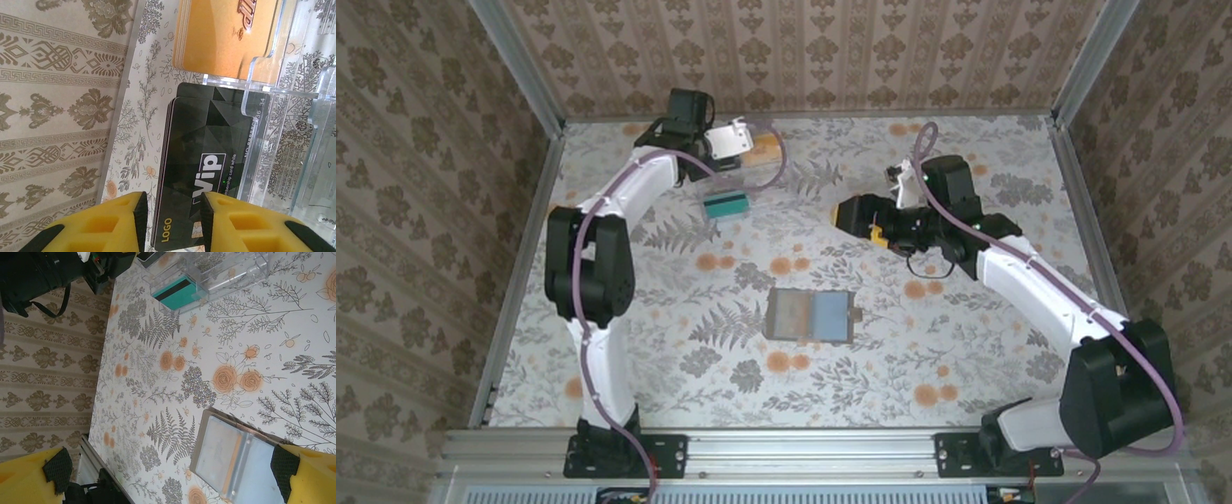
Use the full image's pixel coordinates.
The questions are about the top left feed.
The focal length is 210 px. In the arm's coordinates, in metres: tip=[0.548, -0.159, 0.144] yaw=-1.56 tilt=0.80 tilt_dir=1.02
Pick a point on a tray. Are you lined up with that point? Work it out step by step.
Tray: pixel (294, 105)
Where the gripper would land if lowered straight down: (194, 191)
Gap right in the picture ≈ 0.026 m
Gap up in the picture ≈ 0.046 m
Picture right, in the arm's axes = (cos(yaw), sin(yaw)) = (cos(-1.56), sin(-1.56)) = (0.011, -1.000)
Picture up, in the arm's axes = (-sin(yaw), cos(yaw)) = (1.000, 0.011)
Move = gap right · picture right + gap up · picture up = 0.026 · (0.011, -1.000) + 0.046 · (1.000, 0.011) = (0.046, -0.025) m
Goal = tip + move = (0.548, -0.159) + (0.046, -0.025) = (0.594, -0.184) m
Length of the move = √(0.046² + (-0.025)²) = 0.052 m
Lined up (within 0.02 m)? 0.052 ≥ 0.02, so no
